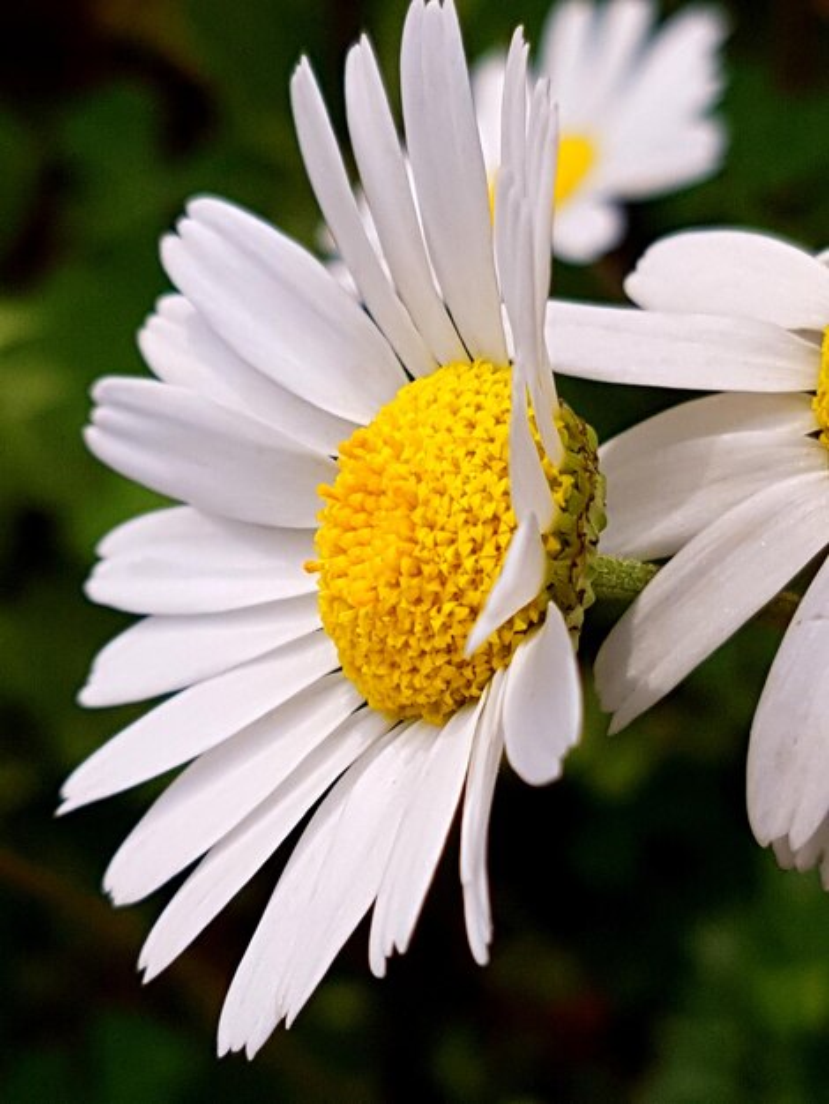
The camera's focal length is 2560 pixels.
Not the length, the width: how wide is the long white petal @ (321, 889) in cm? -> 0.3
Quick check: the yellow disc floret @ (441, 540) wider than 2.6 centimeters? True or false? -> false
Estimate the physical length of the long white petal @ (321, 889) from the picture. Report lengths in cm. -> 1.5
